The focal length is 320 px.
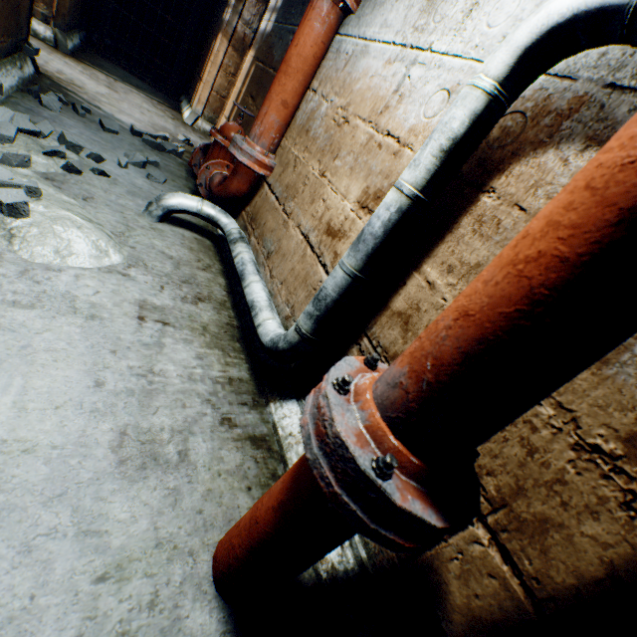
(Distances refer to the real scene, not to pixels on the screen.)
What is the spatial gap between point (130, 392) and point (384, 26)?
2099 millimetres

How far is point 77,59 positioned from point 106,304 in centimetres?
503

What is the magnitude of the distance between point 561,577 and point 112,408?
4.45ft

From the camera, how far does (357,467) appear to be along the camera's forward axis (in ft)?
1.71

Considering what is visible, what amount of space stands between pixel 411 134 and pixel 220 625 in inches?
70.0

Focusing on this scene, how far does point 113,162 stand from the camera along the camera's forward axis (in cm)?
260

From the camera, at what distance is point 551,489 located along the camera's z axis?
2.41 ft

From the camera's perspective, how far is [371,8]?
1749 mm

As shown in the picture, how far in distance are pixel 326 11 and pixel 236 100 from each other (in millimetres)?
1914

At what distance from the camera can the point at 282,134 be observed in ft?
7.32

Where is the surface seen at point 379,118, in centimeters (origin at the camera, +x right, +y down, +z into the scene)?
(29, -94, 150)

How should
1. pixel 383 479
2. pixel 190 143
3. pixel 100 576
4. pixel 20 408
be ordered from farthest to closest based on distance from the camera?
pixel 190 143, pixel 20 408, pixel 100 576, pixel 383 479

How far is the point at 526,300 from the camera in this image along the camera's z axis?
451 mm

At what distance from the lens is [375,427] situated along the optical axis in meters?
0.58

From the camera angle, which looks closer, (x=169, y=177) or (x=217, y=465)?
(x=217, y=465)

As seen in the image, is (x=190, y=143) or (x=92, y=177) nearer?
(x=92, y=177)

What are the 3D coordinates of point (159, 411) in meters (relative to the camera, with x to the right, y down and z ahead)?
(-0.61, 0.36, 1.22)

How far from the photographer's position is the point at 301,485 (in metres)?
0.73

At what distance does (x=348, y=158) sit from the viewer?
1.62 m

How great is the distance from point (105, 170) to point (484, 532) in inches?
121

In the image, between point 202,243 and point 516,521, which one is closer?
point 516,521

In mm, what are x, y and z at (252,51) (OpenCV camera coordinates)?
(-698, -2817, 3357)

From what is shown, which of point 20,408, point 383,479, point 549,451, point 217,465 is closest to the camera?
point 383,479
